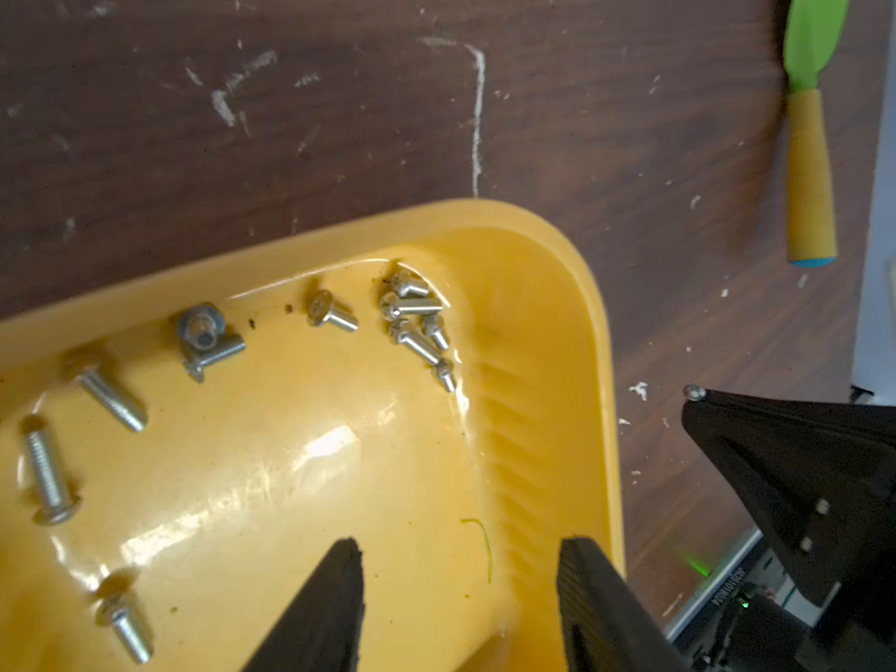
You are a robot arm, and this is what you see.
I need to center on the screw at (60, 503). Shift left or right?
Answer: left
